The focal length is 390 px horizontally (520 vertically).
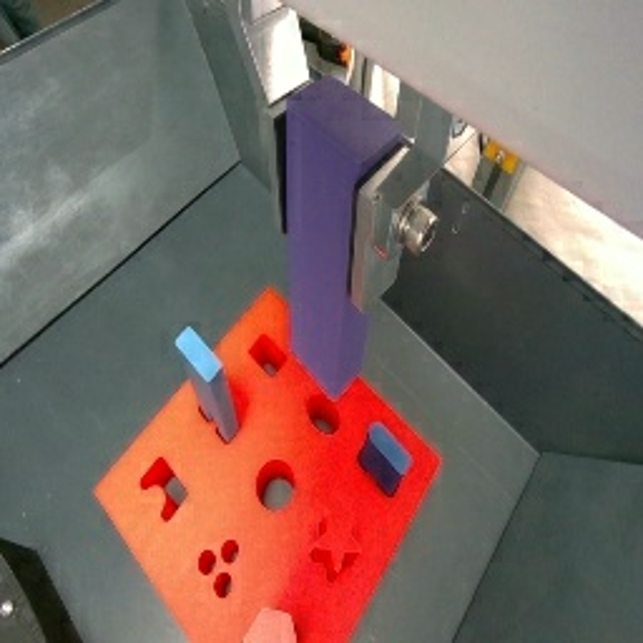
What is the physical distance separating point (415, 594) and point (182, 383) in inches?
11.68

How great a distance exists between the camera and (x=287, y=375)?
403mm

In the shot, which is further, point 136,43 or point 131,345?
point 136,43

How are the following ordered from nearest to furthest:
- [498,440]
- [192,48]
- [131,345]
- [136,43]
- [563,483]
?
[563,483]
[498,440]
[131,345]
[136,43]
[192,48]

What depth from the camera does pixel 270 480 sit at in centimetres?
40.1

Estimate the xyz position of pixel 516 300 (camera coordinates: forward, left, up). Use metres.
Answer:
(0.384, -0.199, 0.016)

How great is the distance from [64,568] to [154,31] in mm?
494

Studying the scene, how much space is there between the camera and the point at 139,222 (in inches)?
20.40

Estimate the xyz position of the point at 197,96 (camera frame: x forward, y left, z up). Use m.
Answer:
(0.554, 0.166, 0.240)

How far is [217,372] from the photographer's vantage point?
0.29 m

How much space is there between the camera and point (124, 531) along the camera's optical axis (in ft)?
1.11

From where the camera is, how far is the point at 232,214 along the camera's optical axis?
21.77 inches

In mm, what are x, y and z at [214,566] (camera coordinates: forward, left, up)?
(354, 90, -167)

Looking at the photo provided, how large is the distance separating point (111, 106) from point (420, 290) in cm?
42.5

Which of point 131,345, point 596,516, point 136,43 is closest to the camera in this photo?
point 596,516

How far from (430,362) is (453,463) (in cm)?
9.2

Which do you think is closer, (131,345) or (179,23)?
(131,345)

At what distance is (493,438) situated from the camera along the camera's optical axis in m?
0.43

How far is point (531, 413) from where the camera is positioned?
1.366 ft

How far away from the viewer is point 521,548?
1.218ft

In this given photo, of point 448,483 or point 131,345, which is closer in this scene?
point 448,483

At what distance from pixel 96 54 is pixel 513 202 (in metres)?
0.53

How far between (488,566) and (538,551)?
0.158 feet
